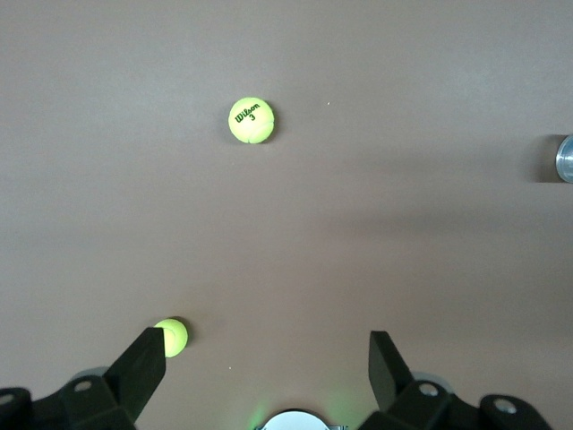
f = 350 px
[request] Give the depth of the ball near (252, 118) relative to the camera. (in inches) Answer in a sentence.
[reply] The depth of the ball near (252, 118) is 20.1 inches.
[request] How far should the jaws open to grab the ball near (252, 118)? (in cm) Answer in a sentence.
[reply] The real width of the ball near (252, 118) is roughly 6.7 centimeters.
